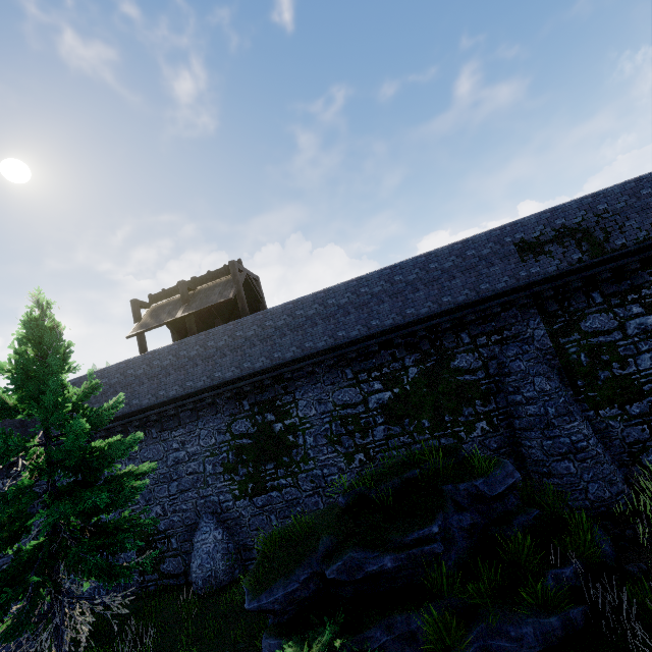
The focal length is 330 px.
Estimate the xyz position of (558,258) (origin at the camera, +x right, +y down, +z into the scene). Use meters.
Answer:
(8.88, -2.58, 12.44)

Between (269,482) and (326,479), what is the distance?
8.46ft

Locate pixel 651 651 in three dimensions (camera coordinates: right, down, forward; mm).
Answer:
(5593, 5593, 5602)

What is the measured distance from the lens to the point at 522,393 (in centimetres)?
1191

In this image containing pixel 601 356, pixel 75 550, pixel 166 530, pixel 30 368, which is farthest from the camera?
pixel 166 530

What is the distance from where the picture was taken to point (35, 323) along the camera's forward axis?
8.80m

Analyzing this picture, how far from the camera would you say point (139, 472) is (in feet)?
29.9

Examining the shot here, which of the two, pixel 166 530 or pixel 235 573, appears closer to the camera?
pixel 235 573

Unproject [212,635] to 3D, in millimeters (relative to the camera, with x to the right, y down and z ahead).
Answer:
(-3403, 9262, 9766)

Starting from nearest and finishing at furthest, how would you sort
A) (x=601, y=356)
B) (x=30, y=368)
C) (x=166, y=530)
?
(x=30, y=368) < (x=601, y=356) < (x=166, y=530)

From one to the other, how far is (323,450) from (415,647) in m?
7.67

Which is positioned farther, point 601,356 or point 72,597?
point 601,356

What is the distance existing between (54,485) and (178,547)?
905 centimetres

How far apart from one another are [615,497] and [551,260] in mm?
8191

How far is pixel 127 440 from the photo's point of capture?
8.53 meters

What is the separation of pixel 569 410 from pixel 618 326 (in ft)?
12.9

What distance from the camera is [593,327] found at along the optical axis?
485 inches

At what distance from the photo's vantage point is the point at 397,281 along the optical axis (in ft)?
44.9

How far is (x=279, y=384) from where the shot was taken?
1475cm

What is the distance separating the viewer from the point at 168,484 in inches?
603

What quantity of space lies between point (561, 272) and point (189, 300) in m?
16.7

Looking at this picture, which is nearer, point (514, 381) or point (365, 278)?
point (514, 381)

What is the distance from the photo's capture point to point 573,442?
10.7 meters
